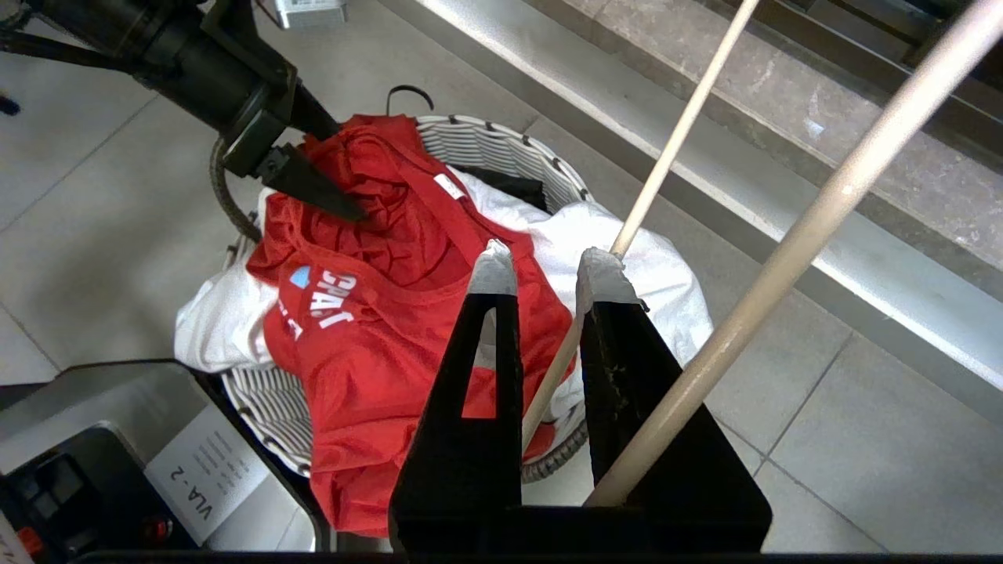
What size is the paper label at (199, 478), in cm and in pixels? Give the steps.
Physical size ≈ 9.8 cm
Edge pixels: (170, 507), (242, 438)
Size in pixels = sqrt((242 - 170)^2 + (507 - 438)^2) = 100 px
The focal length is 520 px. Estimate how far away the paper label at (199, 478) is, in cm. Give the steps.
Depth = focal length * physical size / size in pixels = 520 * 9.8 / 100 = 51.0 cm
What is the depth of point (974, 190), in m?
0.489
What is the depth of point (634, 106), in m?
0.704
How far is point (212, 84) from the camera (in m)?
0.308
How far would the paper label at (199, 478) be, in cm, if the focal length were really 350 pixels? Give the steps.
Depth = focal length * physical size / size in pixels = 350 * 9.8 / 100 = 34.3 cm
